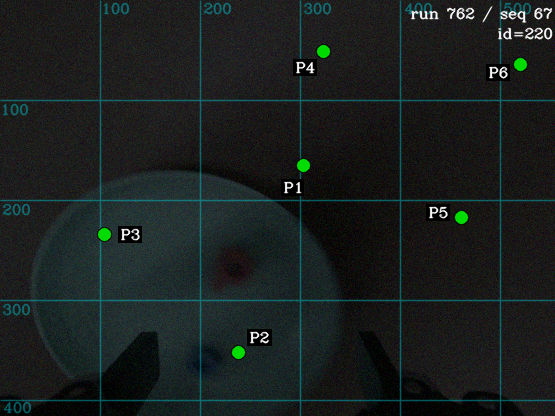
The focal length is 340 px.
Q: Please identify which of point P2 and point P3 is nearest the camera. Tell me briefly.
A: Of point P2 and point P3, the camera is closer to point P3.
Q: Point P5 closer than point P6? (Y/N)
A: N
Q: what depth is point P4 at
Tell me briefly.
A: Relative to the camera, point P4 sits at a depth of 0.192 metres.
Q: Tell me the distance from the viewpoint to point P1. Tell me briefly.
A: Measured from the camera, point P1 is 0.212 metres away.
